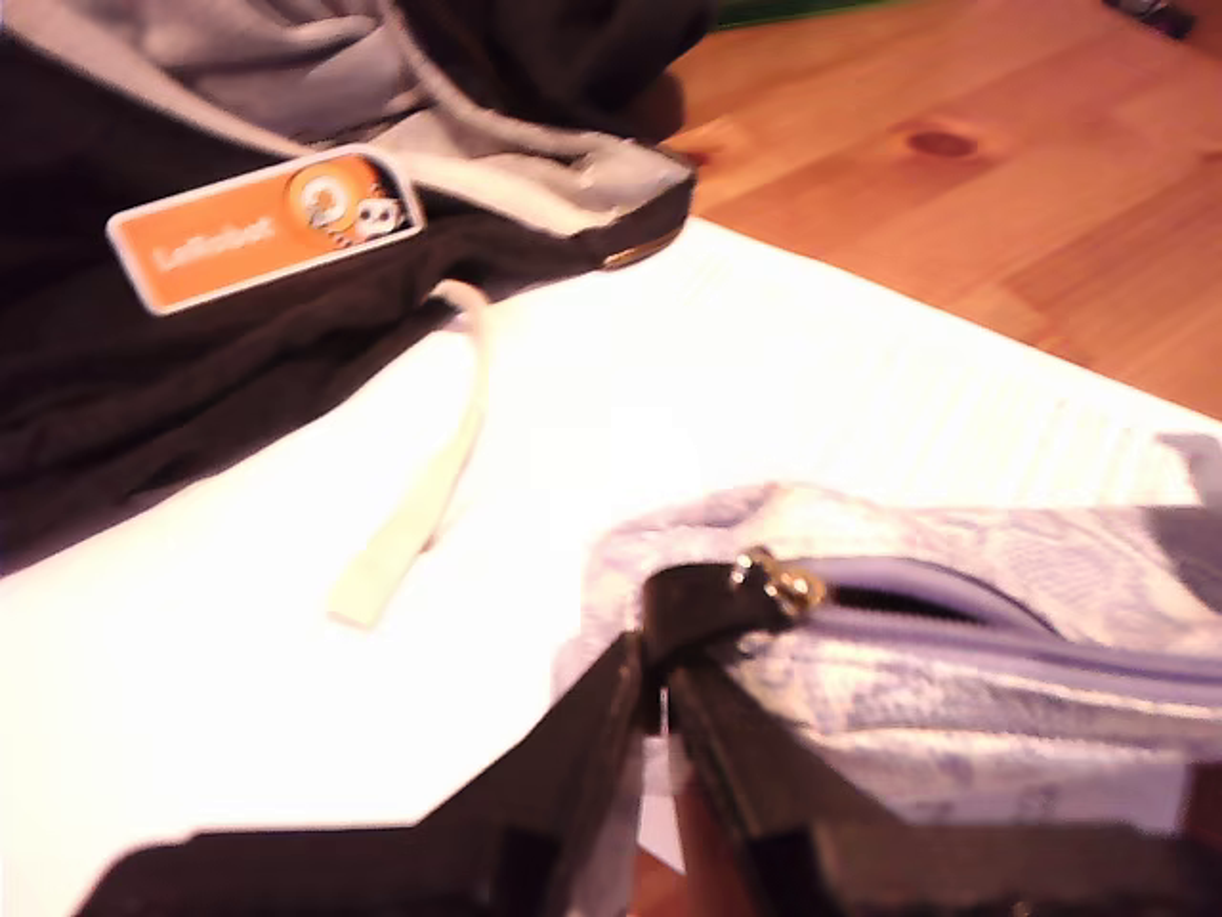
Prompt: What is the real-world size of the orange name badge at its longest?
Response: 9.9cm

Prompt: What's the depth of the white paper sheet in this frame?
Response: 23.0cm

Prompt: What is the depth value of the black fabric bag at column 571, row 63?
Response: 31.9cm

